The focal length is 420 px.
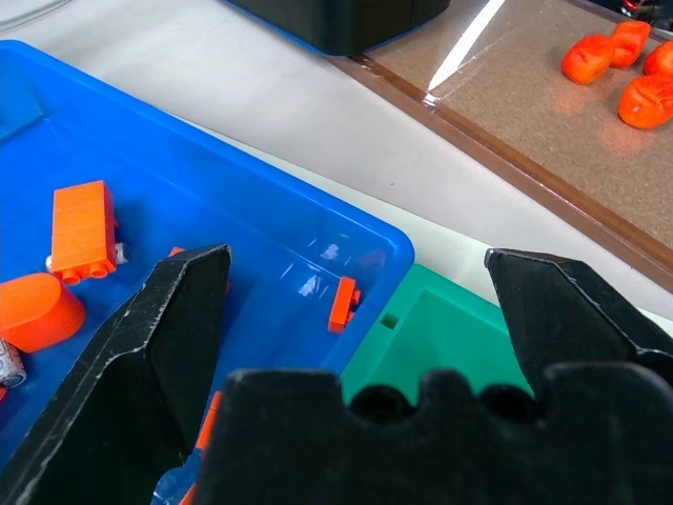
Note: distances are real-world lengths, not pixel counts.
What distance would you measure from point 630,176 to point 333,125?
22.6cm

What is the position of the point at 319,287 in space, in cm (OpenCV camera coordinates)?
(-0.7, 2.0, 23.7)

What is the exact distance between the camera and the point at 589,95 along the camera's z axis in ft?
1.140

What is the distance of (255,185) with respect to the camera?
0.223 m

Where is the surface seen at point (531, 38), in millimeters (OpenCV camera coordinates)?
(193, -206, 395)

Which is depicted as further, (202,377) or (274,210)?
(274,210)

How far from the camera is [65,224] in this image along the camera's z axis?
0.230 metres

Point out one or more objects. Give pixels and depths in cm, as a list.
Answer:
- green bin (442,327): 17.5 cm

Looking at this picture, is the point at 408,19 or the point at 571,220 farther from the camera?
the point at 408,19

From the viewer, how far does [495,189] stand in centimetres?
30.0

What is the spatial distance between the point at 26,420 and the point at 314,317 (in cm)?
14.3

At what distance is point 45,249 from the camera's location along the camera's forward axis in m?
0.247

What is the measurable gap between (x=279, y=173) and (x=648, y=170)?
27.8 centimetres

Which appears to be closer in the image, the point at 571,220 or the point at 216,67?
the point at 571,220

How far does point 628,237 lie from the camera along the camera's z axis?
26.9 cm

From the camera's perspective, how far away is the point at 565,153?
1.022 feet

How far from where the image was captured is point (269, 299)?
0.232 m

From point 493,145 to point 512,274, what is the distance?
0.838ft
